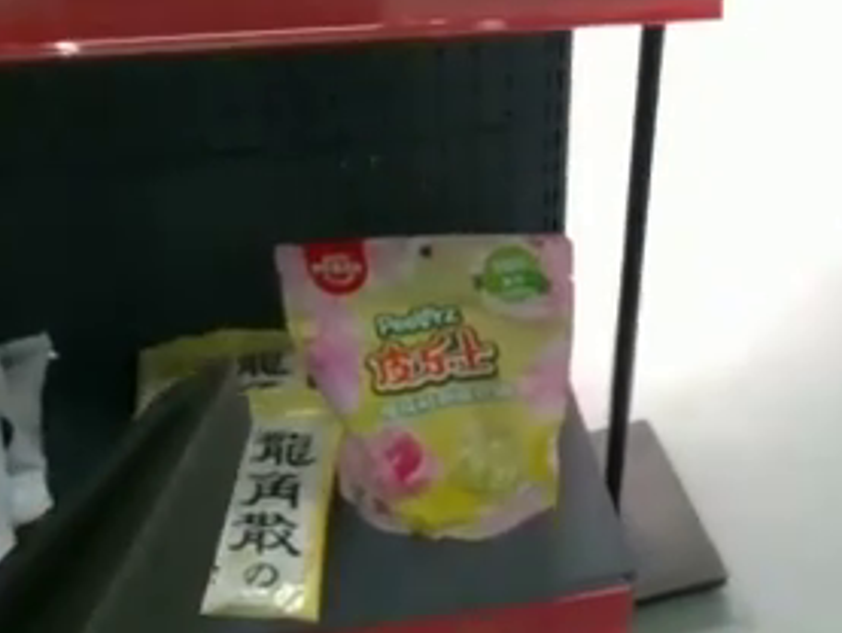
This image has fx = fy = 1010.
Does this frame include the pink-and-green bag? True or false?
true

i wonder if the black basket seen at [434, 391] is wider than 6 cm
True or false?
no black basket in view

